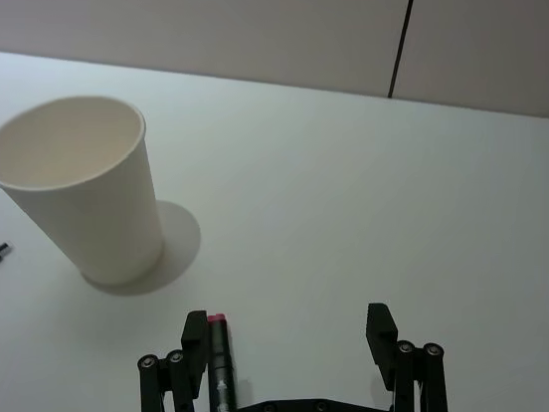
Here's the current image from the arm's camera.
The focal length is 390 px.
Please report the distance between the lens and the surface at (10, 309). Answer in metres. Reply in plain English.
From where the picture was taken, the surface at (10, 309) is about 0.277 metres away.
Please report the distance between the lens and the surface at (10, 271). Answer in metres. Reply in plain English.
From where the picture was taken, the surface at (10, 271) is about 0.298 metres away.
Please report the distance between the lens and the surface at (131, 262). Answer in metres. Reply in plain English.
From where the picture was taken, the surface at (131, 262) is about 0.271 metres away.
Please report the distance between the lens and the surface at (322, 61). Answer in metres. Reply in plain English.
From where the picture was taken, the surface at (322, 61) is about 0.435 metres away.
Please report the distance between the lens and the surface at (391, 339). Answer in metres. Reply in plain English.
From where the picture was taken, the surface at (391, 339) is about 0.152 metres away.
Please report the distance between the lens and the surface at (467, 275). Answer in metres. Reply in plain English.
From where the picture was taken, the surface at (467, 275) is about 0.297 metres away.
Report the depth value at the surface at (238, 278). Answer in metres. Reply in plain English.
The distance from the camera to the surface at (238, 278) is 0.294 metres.
